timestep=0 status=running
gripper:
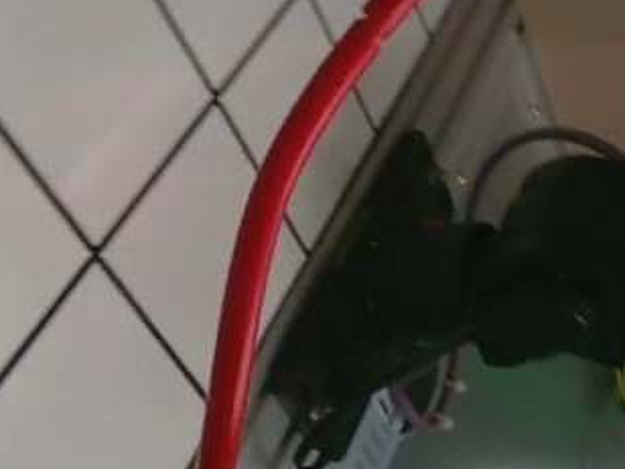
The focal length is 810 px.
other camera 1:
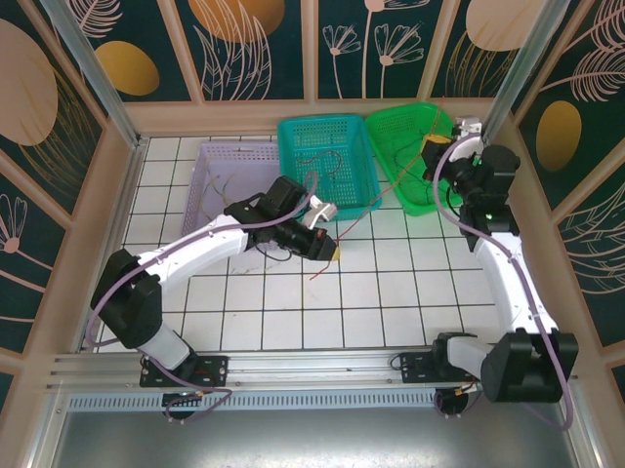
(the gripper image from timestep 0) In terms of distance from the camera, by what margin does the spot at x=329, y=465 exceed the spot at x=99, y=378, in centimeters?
12.6cm
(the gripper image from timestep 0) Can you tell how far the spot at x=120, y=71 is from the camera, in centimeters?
31.1cm
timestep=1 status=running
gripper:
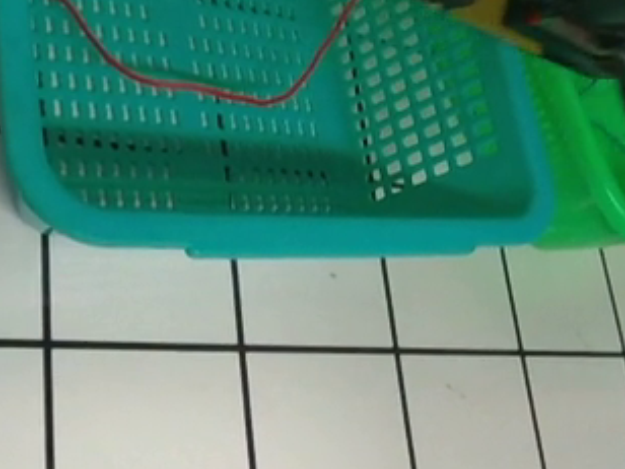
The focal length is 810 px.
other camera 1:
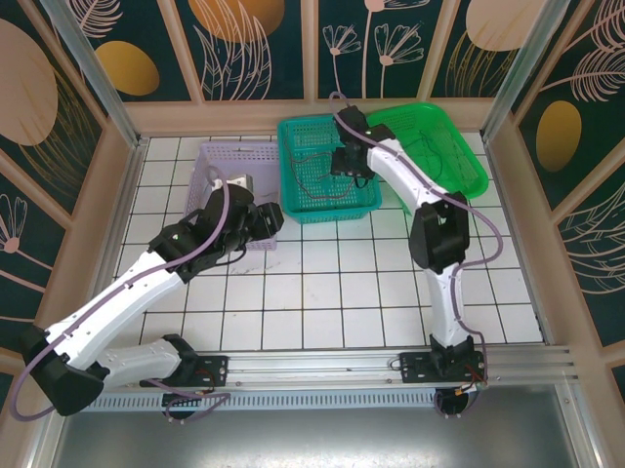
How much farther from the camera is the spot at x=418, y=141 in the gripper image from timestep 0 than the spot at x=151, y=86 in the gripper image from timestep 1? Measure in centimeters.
9.2cm
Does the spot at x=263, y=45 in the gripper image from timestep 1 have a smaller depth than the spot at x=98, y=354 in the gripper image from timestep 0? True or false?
false
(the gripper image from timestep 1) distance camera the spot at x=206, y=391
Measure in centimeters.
37.6cm
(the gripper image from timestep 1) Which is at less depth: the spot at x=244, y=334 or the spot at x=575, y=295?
the spot at x=244, y=334
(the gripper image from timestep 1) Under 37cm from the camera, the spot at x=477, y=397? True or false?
false
